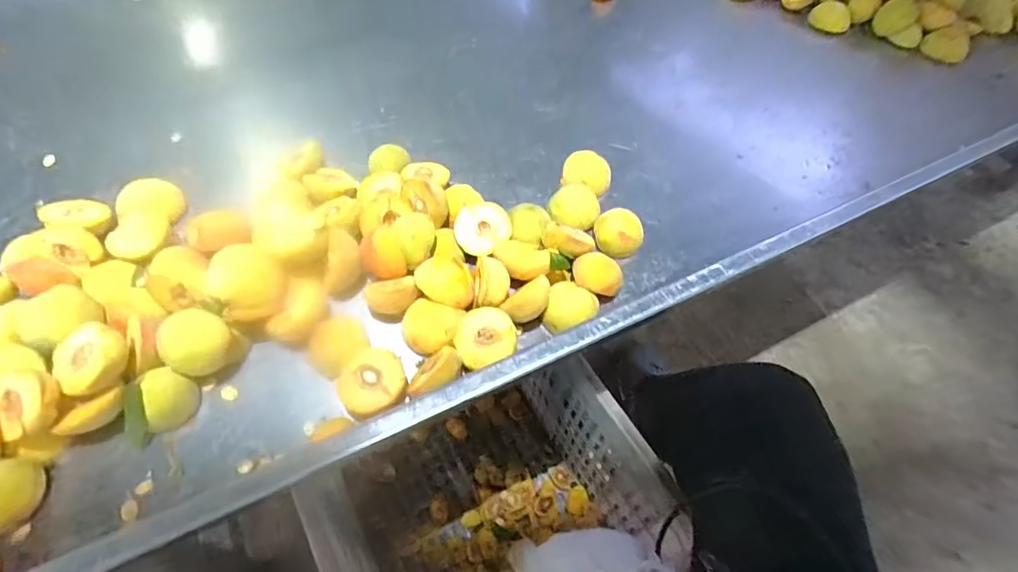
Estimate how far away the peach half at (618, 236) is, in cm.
58.3
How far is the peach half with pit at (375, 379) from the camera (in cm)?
46.7
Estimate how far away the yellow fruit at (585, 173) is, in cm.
63.6
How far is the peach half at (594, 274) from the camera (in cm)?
54.6
